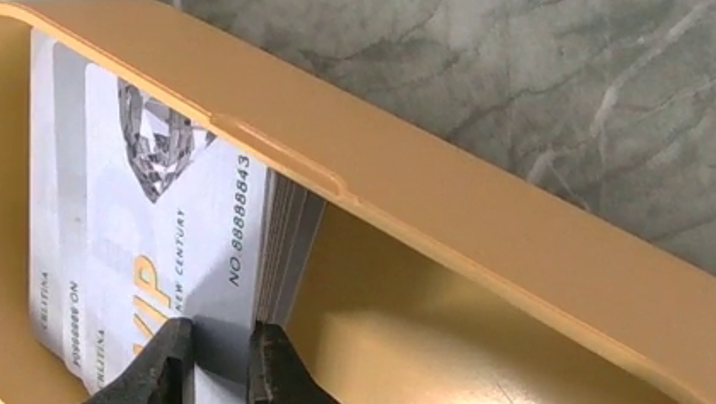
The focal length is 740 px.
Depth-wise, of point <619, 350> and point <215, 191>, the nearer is point <619, 350>.
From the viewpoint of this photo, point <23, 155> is 17.6 cm away.
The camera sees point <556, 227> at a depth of 11.6 cm.
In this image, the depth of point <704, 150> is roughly 12.2 cm.
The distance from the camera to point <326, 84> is 14.1 cm.
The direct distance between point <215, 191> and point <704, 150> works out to 8.1 cm.
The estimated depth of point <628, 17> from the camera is 12.2 cm.
